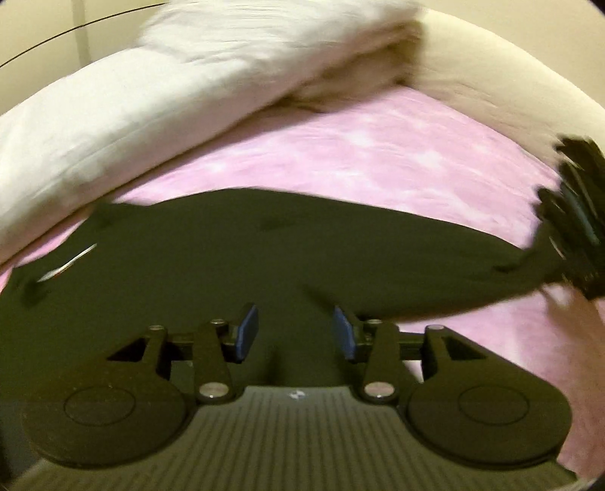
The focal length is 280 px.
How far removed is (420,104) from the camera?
584 millimetres

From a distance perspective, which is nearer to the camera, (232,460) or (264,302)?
(232,460)

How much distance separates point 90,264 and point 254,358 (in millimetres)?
191

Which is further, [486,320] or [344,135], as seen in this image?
[344,135]

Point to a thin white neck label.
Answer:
(50, 274)

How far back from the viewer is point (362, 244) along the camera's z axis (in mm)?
267

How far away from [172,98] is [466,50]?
69.2cm

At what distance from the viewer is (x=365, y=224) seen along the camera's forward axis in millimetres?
284

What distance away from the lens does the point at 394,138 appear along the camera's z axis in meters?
0.442

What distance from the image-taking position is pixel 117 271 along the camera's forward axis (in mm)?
226

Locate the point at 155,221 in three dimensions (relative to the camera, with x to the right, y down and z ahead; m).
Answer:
(-0.151, -0.027, 0.267)

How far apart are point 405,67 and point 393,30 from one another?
6.09 inches

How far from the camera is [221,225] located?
0.271m

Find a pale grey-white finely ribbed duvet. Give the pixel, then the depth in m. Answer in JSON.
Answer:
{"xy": [125, 110], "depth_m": 0.265}

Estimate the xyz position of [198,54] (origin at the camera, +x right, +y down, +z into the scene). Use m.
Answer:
(-0.145, -0.277, 0.316)

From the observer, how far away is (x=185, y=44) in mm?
331

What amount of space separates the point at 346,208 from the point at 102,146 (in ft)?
0.979

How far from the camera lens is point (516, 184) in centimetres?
40.2

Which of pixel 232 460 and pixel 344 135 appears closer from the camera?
pixel 232 460
